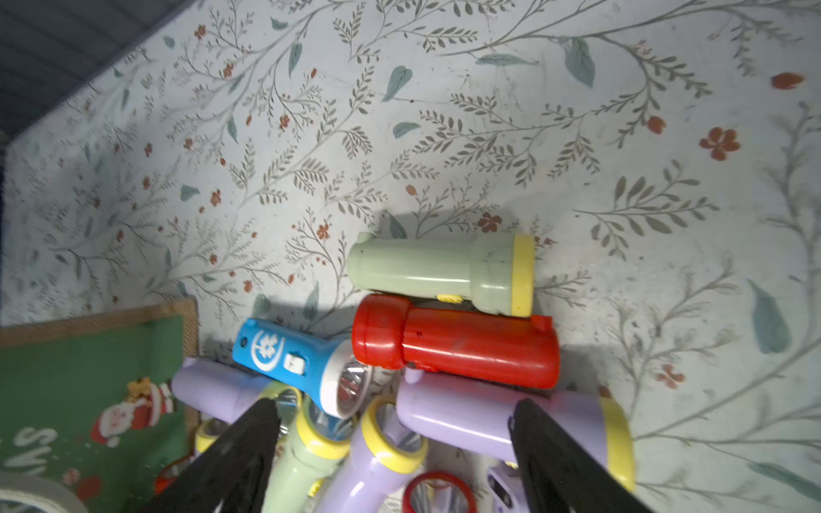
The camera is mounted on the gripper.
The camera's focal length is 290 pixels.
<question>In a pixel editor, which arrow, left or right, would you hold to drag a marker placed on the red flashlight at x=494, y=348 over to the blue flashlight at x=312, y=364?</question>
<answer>Left.</answer>
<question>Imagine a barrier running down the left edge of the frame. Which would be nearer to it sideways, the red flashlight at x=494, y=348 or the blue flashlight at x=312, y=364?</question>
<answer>The blue flashlight.</answer>
